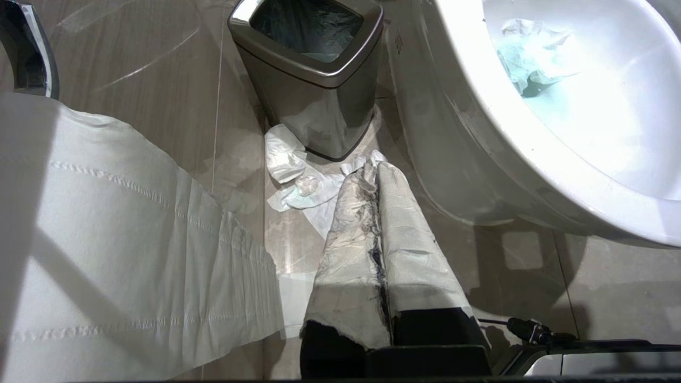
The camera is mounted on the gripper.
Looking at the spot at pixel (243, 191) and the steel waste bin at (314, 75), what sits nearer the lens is the steel waste bin at (314, 75).
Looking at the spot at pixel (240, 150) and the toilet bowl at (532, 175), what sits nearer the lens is the toilet bowl at (532, 175).
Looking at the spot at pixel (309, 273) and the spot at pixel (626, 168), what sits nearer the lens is the spot at pixel (626, 168).
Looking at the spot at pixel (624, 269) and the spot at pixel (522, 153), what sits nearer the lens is the spot at pixel (522, 153).
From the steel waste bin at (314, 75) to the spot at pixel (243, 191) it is 256 millimeters.
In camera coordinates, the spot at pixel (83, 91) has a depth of 265 millimeters.
